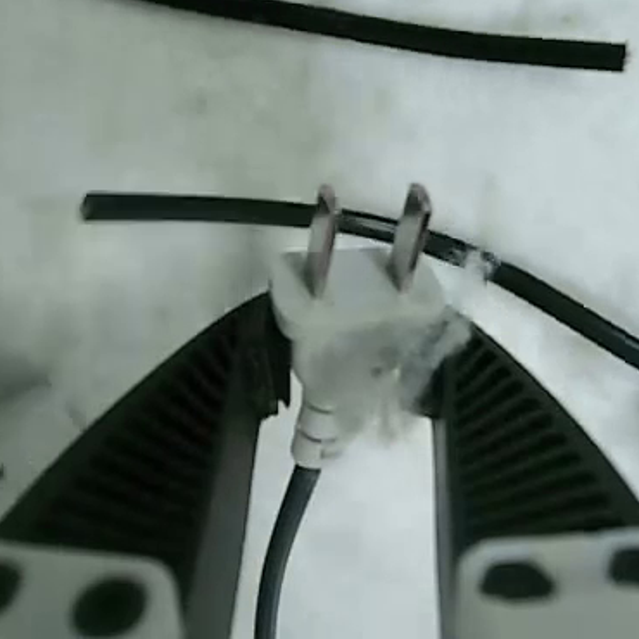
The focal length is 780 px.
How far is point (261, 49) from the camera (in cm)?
13.8
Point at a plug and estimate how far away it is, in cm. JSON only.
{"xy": [365, 315], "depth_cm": 11.8}
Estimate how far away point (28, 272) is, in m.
0.155
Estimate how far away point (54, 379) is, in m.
0.163
